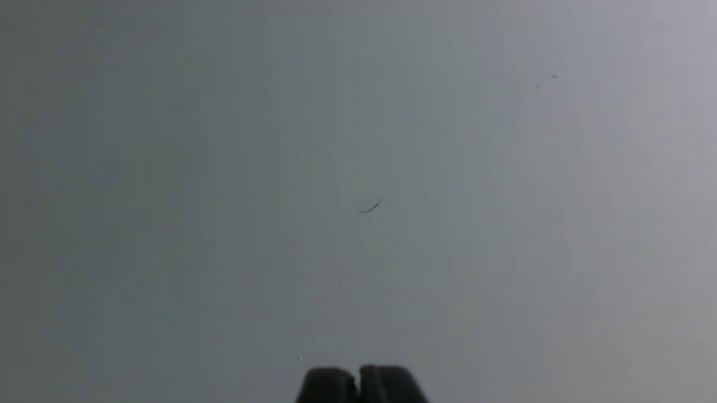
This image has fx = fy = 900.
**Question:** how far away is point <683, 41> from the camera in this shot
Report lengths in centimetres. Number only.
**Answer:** 80.4

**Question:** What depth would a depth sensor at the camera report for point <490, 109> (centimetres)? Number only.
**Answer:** 81.2

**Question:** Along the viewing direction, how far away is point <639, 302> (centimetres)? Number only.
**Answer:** 79.1

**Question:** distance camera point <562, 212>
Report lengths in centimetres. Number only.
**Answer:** 80.2

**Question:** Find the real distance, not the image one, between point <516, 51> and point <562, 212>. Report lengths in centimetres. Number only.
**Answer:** 15.1

